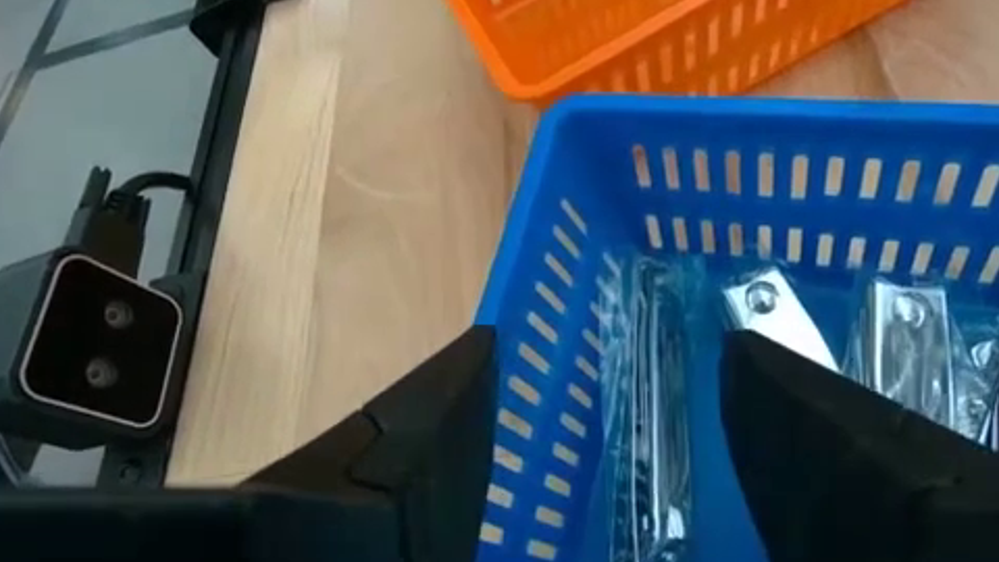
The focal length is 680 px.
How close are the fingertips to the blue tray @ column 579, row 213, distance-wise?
5 centimeters
